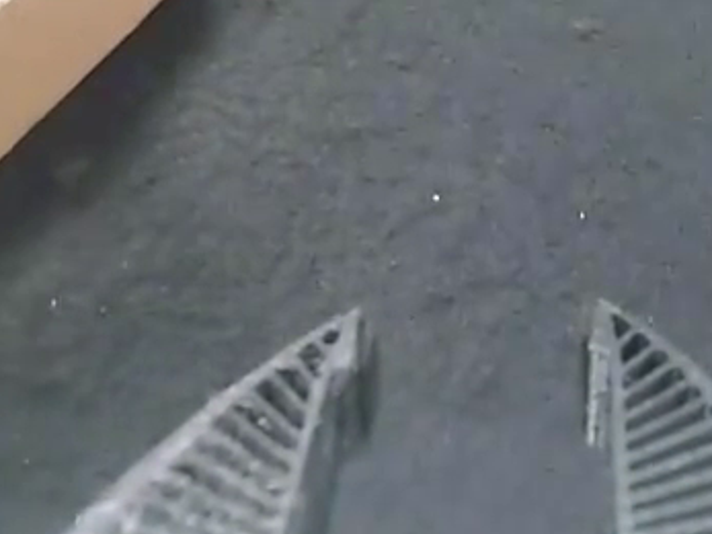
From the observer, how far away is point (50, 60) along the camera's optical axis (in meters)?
0.296

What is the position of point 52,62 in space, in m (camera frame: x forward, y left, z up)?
(0.298, 0.094, 0.064)

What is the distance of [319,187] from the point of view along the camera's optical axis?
0.953 feet

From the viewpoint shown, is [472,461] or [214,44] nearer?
[472,461]

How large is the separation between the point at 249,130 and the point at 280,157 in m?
0.014

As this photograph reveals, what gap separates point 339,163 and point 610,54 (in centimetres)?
10.1

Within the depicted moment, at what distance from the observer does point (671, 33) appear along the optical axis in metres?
0.310

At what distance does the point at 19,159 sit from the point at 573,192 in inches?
6.79

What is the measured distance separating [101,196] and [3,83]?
0.142ft

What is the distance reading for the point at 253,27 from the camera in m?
0.317

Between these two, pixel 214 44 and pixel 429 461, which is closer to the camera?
pixel 429 461

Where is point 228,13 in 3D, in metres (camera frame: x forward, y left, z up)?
(0.320, 0.044, 0.087)

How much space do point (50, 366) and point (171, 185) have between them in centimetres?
6.2

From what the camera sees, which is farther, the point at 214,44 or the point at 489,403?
the point at 214,44

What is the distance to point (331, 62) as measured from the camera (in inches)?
12.20

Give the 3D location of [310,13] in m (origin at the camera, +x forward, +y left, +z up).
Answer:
(0.319, 0.016, 0.088)

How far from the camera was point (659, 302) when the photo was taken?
10.60 inches

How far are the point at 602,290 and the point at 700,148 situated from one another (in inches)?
2.44

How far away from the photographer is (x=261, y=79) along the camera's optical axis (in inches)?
12.13

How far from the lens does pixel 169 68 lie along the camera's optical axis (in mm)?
312

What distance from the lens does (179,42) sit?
0.317 meters
